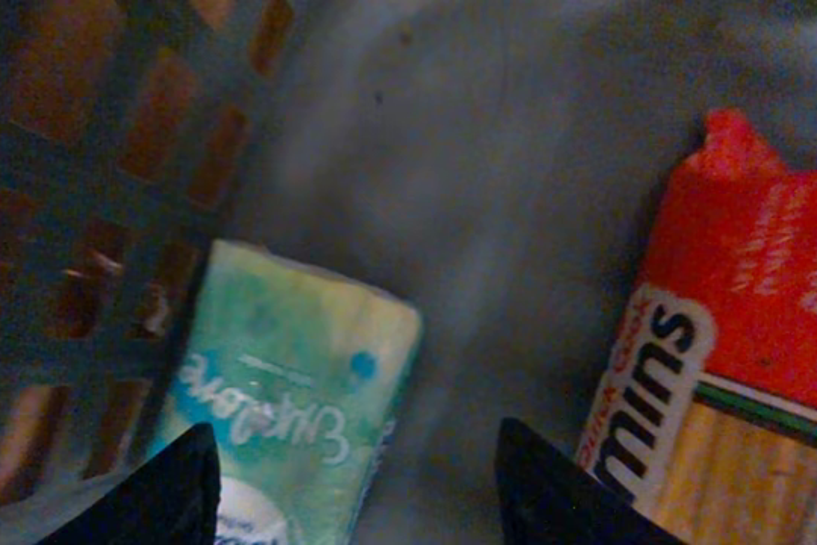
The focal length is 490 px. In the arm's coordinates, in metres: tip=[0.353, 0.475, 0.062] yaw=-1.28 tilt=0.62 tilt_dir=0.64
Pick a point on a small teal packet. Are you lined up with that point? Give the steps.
Small teal packet: pixel (303, 341)
Going straight down, the gripper lands at: (377, 427)
Offset right in the picture ≈ -0.017 m
Offset up in the picture ≈ 0.020 m
Picture right, in the arm's axes = (cos(yaw), sin(yaw)) = (cos(-1.28), sin(-1.28)) = (0.287, -0.958)
Picture up, in the arm's axes = (-sin(yaw), cos(yaw)) = (0.958, 0.287)
Move = offset right × picture right + offset up × picture up = -0.017 × (0.287, -0.958) + 0.020 × (0.958, 0.287) = (0.014, 0.022) m
Target = tip + move = (0.353, 0.475) + (0.014, 0.022) = (0.367, 0.497) m
Distance to move = √(0.014² + 0.022²) = 0.026 m
Lined up (within 0.02 m)? 0.026 ≥ 0.02, so no
